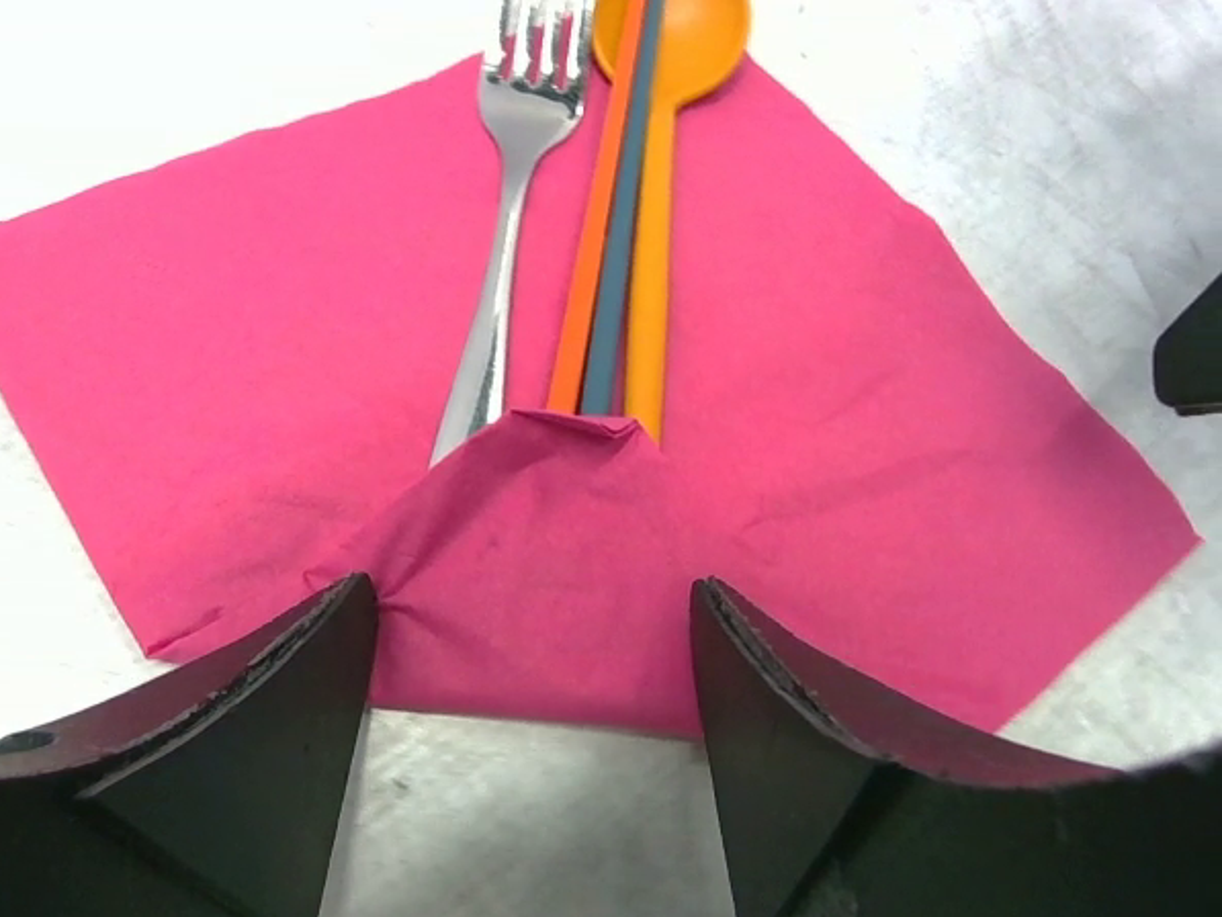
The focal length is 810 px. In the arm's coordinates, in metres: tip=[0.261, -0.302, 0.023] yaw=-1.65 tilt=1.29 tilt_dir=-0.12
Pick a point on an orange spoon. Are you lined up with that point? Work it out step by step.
Orange spoon: at (705, 31)
Spot straight below the gripper: (533, 598)
Gap right in the image ≈ 0.037 m
Gap up in the image ≈ 0.148 m
Image right, in the arm's axes = (cos(yaw), sin(yaw)) = (cos(-1.65), sin(-1.65)) = (-0.079, -0.997)
Image up, in the arm's axes = (-sin(yaw), cos(yaw)) = (0.997, -0.079)
Move = gap right × image right + gap up × image up = 0.037 × (-0.079, -0.997) + 0.148 × (0.997, -0.079) = (0.145, -0.049) m
New position = tip + move = (0.261, -0.302) + (0.145, -0.049) = (0.406, -0.351) m
Distance to move = √(0.145² + (-0.049)²) = 0.153 m
Lined up (within 0.02 m)? 0.153 ≥ 0.02, so no
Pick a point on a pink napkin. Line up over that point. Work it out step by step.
Pink napkin: at (220, 336)
Spot straight below the gripper: (533, 598)
Gap right in the image ≈ -0.068 m
Gap up in the image ≈ 0.054 m
Image right, in the arm's axes = (cos(yaw), sin(yaw)) = (cos(-1.65), sin(-1.65)) = (-0.079, -0.997)
Image up, in the arm's axes = (-sin(yaw), cos(yaw)) = (0.997, -0.079)
Move = gap right × image right + gap up × image up = -0.068 × (-0.079, -0.997) + 0.054 × (0.997, -0.079) = (0.059, 0.064) m
New position = tip + move = (0.261, -0.302) + (0.059, 0.064) = (0.320, -0.238) m
Distance to move = √(0.059² + 0.064²) = 0.087 m
Lined up already (within 0.02 m)? 0.087 ≥ 0.02, so no
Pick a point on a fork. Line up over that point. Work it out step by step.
Fork: at (533, 66)
Spot straight below the gripper: (533, 598)
Gap right in the image ≈ -0.006 m
Gap up in the image ≈ 0.134 m
Image right, in the arm's axes = (cos(yaw), sin(yaw)) = (cos(-1.65), sin(-1.65)) = (-0.079, -0.997)
Image up, in the arm's axes = (-sin(yaw), cos(yaw)) = (0.997, -0.079)
Move = gap right × image right + gap up × image up = -0.006 × (-0.079, -0.997) + 0.134 × (0.997, -0.079) = (0.134, -0.005) m
New position = tip + move = (0.261, -0.302) + (0.134, -0.005) = (0.395, -0.307) m
Distance to move = √(0.134² + (-0.005)²) = 0.134 m
Lined up already (within 0.02 m)? 0.134 ≥ 0.02, so no
